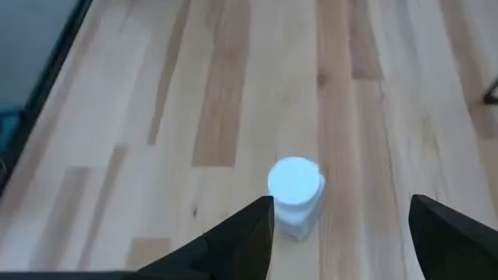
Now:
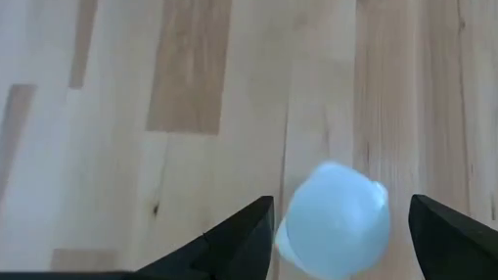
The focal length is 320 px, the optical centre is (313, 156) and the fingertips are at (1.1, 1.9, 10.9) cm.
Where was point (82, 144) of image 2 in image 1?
[153, 176]
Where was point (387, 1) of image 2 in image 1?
[335, 85]
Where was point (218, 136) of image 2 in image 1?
[234, 168]
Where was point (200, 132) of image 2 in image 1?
[223, 166]
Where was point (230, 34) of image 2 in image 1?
[242, 109]
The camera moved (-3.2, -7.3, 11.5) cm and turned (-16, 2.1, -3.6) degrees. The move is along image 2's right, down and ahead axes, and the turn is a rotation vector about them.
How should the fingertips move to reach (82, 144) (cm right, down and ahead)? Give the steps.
In image 1: (153, 176)
Lens distortion: small
With the camera's turn undone = (153, 176) rotated by (16, -2.1, 3.6) degrees = (135, 74)
Parallax in y = 74 - 144 = -70 px
Pixels from centre = 74 - 156 = -82 px
Depth = (focal length · move down - pixels from centre · move ahead) / parallax = (320 · (-7.3) - (-82) · 11.5) / (-70) = (-2336 - (-943)) / (-70) = -1393 / (-70) = 19.9 cm
Right of the camera ≈ -14.5 cm
Down from the camera ≈ -0.8 cm
From the fingertips = (right, down, depth) - fingertips = (-14.5, -0.8, 19.9) - (1.1, 1.9, 10.9) = (-15.6, -2.7, 9.0) cm
Between the fingers? no
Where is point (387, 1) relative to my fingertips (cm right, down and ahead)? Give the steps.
In image 1: (335, 85)
Lens distortion: small
With the camera's turn undone = (335, 85) rotated by (16, -2.1, 3.6) degrees = (333, -16)
Parallax in x = 333 - 387 = -54 px
Pixels from centre = 333 - 313 = 20 px
Depth = (focal length · move right - pixels from centre · move ahead) / parallax = (320 · (-3.2) - 20 · 11.5) / (-54) = (-1024 - 230) / (-54) = -1254 / (-54) = 23.2 cm
Right of the camera = (x - centre x) · depth / focal length = (387 - 313) · 23.2 / 320 = 5.4 cm
Down from the camera = (y - centre y) · depth / focal length = (1 - 156) · 23.2 / 320 = -11.2 cm
From the fingertips = (right, down, depth) - fingertips = (5.4, -11.2, 23.2) - (1.1, 1.9, 10.9) = (4.3, -13.1, 12.3) cm
Between the fingers? no
